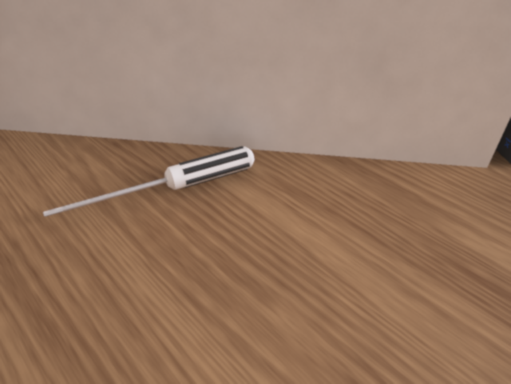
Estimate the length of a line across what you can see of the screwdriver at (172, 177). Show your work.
Actual size ≈ 12.8 cm
Edge pixels: (43, 213), (253, 155)
Apparent size = √((253 - 43)² + (213 - 155)²) = 218 px
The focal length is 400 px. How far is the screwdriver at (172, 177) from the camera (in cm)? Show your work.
Depth = focal length × actual size / apparent size = 400 × 12.8 / 218 = 23.5 cm
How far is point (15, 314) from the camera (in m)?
0.184
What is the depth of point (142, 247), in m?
0.215
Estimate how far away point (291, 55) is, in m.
0.242
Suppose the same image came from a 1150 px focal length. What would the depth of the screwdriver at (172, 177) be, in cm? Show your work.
Depth = focal length × actual size / apparent size = 1150 × 12.8 / 218 = 67.5 cm
